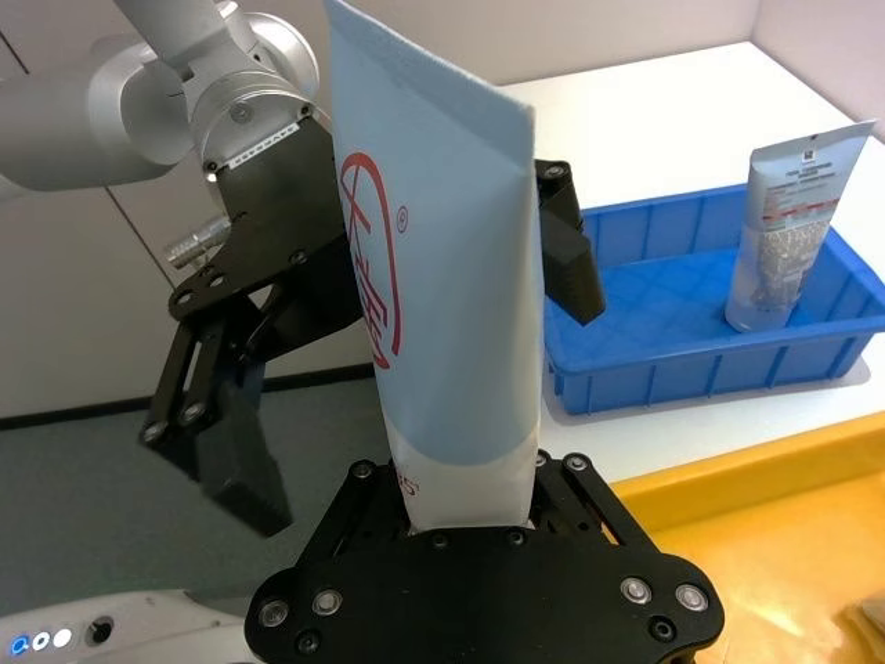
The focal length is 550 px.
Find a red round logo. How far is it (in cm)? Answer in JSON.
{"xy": [367, 210], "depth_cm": 10.1}
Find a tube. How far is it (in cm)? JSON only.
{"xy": [799, 173], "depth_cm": 35.0}
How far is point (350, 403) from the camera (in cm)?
130.5
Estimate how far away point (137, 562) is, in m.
1.127
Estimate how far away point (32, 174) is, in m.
0.334
